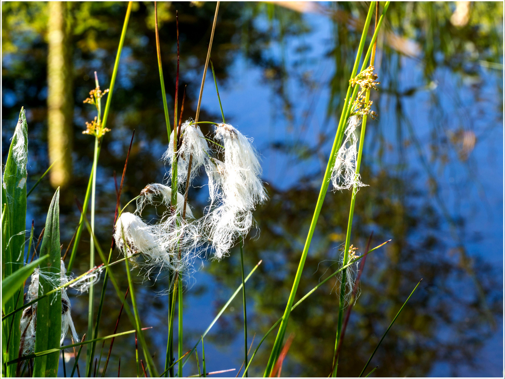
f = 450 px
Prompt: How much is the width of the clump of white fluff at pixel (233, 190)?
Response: About 1.0 in

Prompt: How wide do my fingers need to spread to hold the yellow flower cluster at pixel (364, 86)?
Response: About 0.4 in

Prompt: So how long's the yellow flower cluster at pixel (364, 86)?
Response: About 0.7 in

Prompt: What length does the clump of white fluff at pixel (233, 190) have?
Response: About 2.1 in

